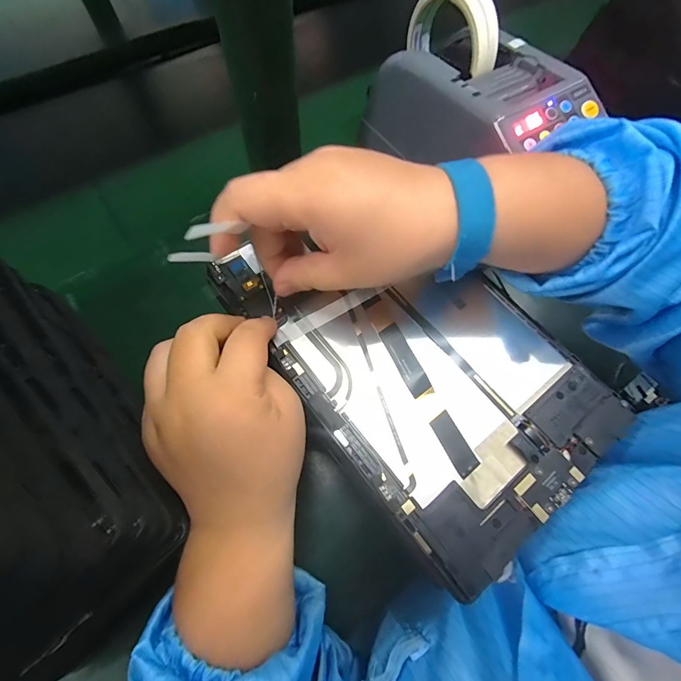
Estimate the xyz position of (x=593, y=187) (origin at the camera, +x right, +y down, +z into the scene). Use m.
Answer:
(0.128, -0.077, 0.185)

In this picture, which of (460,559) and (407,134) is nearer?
(460,559)

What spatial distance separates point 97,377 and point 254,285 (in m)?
0.128

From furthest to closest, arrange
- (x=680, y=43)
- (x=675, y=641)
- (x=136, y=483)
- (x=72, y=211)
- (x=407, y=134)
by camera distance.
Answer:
(x=72, y=211)
(x=680, y=43)
(x=407, y=134)
(x=136, y=483)
(x=675, y=641)

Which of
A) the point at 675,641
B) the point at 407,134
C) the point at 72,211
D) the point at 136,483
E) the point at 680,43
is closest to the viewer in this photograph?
the point at 675,641

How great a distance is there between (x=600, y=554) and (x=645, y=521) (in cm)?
3.1

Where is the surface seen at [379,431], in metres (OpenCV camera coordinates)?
(0.022, 0.050, 0.201)

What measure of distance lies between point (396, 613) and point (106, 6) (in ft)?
3.581

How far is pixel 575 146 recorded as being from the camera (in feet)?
0.648

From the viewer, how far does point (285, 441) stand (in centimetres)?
18.1

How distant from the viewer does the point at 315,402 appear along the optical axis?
20.3 centimetres

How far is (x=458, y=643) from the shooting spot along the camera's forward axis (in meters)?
0.187

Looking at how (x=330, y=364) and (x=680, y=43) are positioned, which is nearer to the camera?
(x=330, y=364)

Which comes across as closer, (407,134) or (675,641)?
(675,641)

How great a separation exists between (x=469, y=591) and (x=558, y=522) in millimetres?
75

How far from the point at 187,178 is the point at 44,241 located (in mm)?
207

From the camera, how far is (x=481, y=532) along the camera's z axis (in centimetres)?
18.1

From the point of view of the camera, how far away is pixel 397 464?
194 mm

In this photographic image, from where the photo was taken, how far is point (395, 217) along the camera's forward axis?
162mm

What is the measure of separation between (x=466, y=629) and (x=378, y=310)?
7.27 inches

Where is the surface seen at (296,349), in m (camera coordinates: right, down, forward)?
(-0.026, 0.005, 0.218)

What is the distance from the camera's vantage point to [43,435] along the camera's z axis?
16.3 centimetres

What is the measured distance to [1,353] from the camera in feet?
0.624
